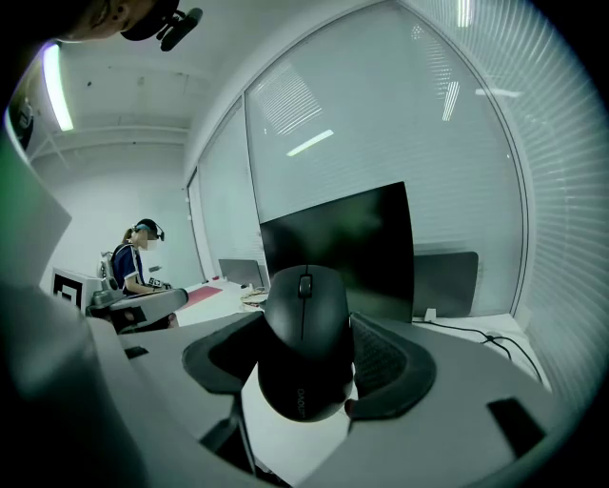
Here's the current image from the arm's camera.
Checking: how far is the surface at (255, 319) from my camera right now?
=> It's about 9.3 centimetres away.
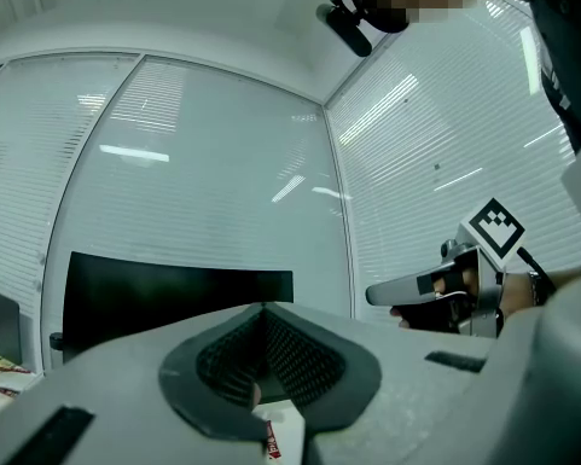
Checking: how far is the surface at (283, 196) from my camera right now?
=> It's about 81.8 centimetres away.
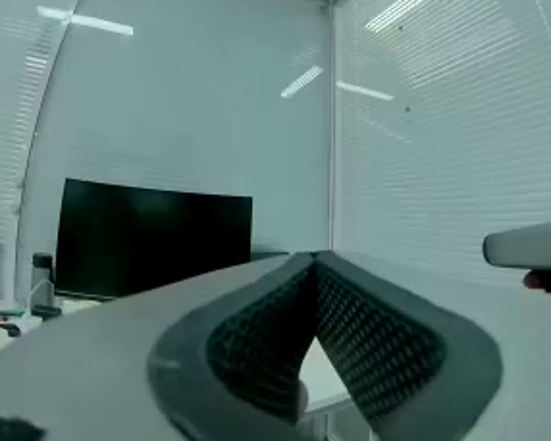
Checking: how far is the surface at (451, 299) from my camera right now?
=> It's about 7.8 centimetres away.
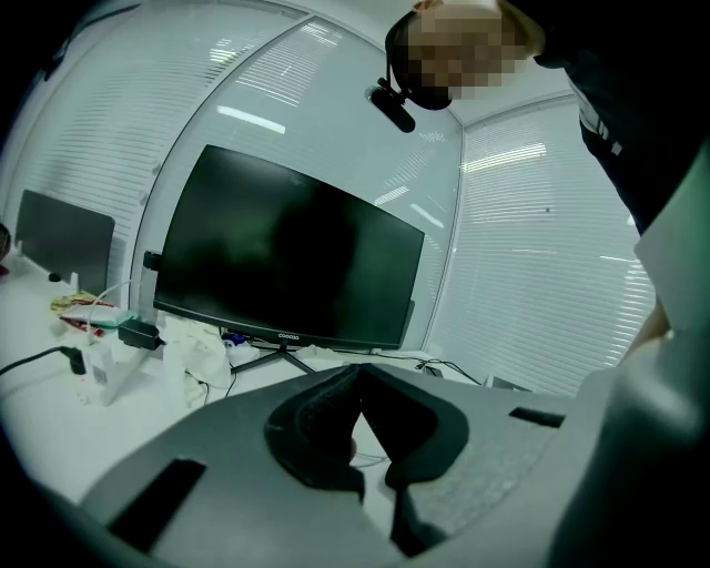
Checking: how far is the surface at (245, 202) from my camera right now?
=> It's about 28.5 centimetres away.
